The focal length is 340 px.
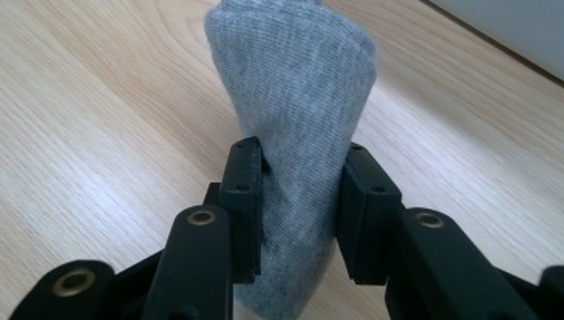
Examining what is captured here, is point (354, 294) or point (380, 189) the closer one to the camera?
point (380, 189)

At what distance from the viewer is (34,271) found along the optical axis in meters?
0.124

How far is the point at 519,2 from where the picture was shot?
0.396 feet

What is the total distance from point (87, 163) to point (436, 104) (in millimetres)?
145

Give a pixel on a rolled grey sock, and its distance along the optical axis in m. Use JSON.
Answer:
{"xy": [292, 68], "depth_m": 0.070}

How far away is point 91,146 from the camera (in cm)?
13.5

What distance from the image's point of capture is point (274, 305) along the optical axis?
0.089 metres

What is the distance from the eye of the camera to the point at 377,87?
5.56 inches

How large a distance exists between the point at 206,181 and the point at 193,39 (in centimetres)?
6.4

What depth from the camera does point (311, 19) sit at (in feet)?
0.223

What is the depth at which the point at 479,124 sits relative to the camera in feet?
0.453

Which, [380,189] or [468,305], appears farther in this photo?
[380,189]

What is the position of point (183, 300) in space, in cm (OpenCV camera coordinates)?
(-1.4, 2.0, 4.8)

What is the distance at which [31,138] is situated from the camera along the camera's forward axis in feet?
0.444

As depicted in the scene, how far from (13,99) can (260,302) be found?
0.137 meters

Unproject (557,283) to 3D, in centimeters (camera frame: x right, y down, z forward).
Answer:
(4.5, 2.0, 5.7)

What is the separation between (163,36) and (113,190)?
7.0 centimetres

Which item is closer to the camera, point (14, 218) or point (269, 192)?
point (269, 192)
